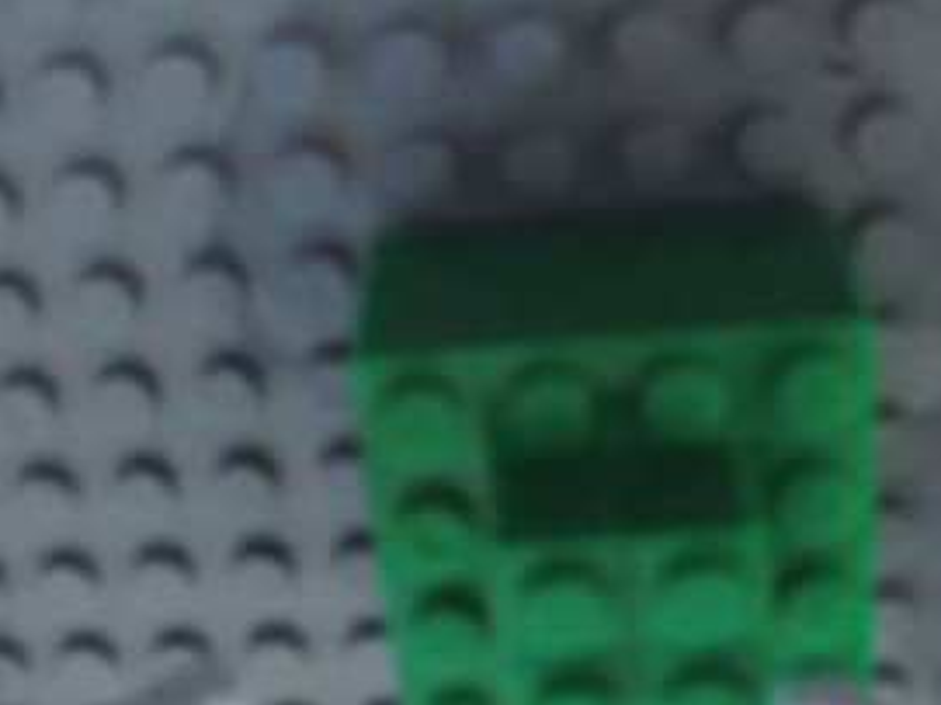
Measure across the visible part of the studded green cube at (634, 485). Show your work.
True size ≈ 6.2 cm
Opposite edges: (373, 501), (872, 471)
Size in the image = √((872 − 373)² + (501 − 471)²) = 500 px
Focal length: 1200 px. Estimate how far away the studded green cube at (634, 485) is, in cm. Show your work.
Depth = focal length × true size / size in the image = 1200 × 6.2 / 500 = 14.9 cm
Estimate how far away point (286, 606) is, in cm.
18.8
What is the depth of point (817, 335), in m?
0.14
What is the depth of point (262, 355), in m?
0.17
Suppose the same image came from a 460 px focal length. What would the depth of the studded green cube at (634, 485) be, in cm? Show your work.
Depth = focal length × true size / size in the image = 460 × 6.2 / 500 = 5.7 cm
